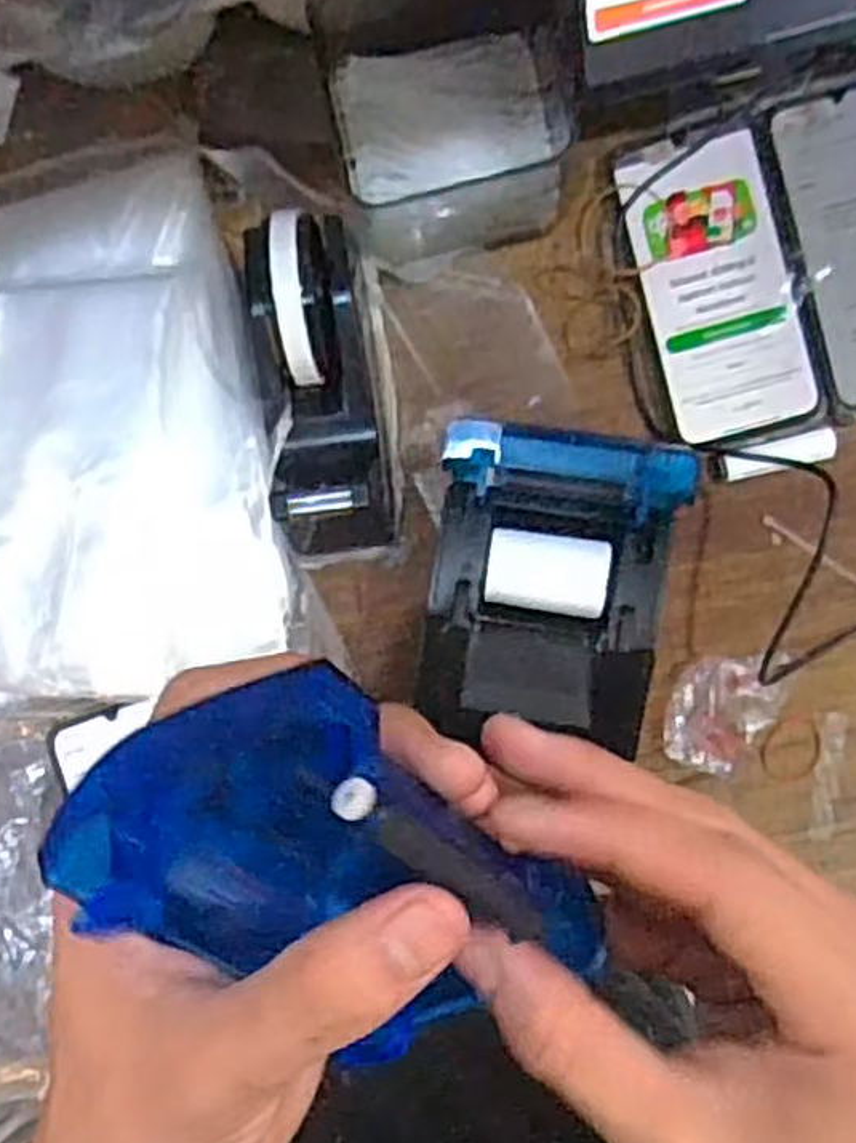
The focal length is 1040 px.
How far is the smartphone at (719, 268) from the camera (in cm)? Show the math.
Edges: (683, 145), (756, 449)
True size across the view ≈ 16.6 cm
Apparent size = √((756 − 683)² + (449 − 145)²) = 313 px
Distance from the camera = focal length × true size / apparent size = 1040 × 16.6 / 313 = 55.2 cm
